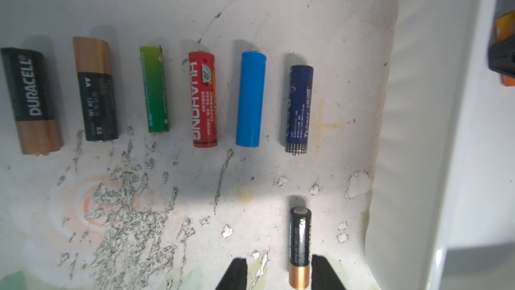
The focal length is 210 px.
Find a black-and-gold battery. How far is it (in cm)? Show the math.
Position in the image: (299, 212)
Endpoints: (299, 289), (300, 206)
Size in the image = √((300 − 299)² + (289 − 206)²) = 83 px
True size ≈ 5.1 cm
Depth = focal length × true size ÷ size in the image = 210 × 5.1 ÷ 83 = 12.9 cm
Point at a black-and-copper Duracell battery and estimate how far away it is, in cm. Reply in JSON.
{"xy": [92, 49], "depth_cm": 10.3}
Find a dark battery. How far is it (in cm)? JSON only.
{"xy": [300, 71], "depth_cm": 11.7}
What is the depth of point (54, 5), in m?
0.11
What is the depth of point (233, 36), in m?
0.12
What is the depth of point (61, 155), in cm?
11.9
